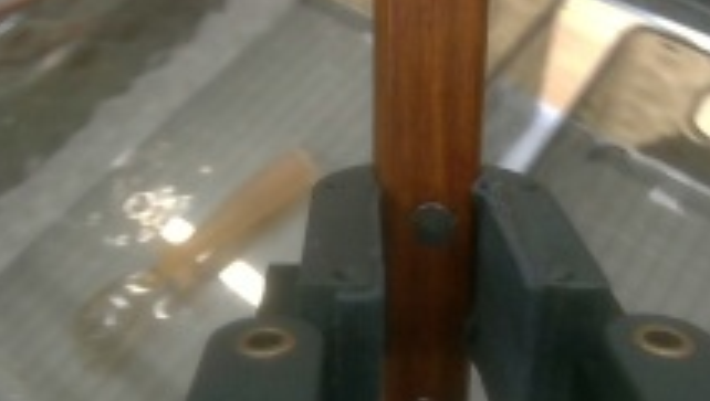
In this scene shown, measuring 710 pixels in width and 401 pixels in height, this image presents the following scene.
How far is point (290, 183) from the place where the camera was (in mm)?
323

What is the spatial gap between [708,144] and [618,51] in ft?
0.21

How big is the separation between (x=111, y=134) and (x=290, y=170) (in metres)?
0.10

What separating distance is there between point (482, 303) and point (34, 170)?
29.3 centimetres

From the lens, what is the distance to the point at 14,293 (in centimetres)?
32.2

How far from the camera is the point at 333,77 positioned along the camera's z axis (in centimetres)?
37.2

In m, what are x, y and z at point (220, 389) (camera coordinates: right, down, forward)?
(-0.012, 0.016, 0.063)

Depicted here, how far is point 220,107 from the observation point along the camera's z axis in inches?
14.50

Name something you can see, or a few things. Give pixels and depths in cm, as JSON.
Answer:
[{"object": "wooden-handled knife", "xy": [429, 111], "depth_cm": 8.6}]

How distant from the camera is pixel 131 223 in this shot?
336 millimetres

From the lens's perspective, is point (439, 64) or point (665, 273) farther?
point (665, 273)

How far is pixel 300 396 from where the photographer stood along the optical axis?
63 millimetres

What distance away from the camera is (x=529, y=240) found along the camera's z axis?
81mm

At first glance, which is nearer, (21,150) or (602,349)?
(602,349)

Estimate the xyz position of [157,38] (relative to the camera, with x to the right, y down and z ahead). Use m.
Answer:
(-0.099, -0.082, 0.360)

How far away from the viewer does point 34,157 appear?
33.5cm

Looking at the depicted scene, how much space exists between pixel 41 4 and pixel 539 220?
28.8 cm

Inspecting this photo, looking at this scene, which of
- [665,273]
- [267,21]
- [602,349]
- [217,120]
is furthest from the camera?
[267,21]
